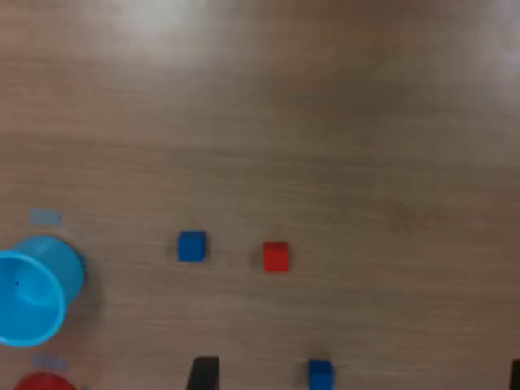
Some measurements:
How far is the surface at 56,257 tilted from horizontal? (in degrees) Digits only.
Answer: 84
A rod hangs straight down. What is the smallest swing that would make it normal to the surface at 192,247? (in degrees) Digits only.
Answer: 9
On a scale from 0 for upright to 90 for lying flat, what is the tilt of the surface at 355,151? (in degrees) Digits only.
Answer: 90
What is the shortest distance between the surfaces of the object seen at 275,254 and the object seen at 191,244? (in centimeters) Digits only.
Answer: 6.1
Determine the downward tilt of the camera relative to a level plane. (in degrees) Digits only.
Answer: 76
